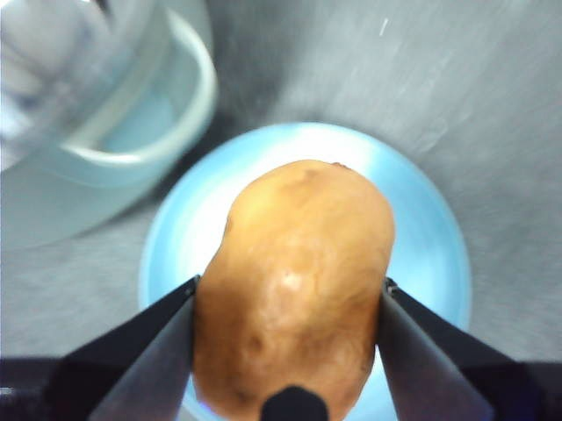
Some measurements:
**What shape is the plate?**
Round

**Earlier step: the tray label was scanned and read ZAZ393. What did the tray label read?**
ZAZ393

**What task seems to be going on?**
The gripper seems to be picking up or putting down an orange-brown object over a plate.

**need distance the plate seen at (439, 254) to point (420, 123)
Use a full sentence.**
Between the plate seen at (439, 254) and point (420, 123), the distance is 10 cm.

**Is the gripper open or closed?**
It is partly open, with its fingers on either side of an object.

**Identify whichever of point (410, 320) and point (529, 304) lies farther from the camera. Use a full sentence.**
For point (410, 320) versus point (529, 304), the deeper object is point (529, 304).

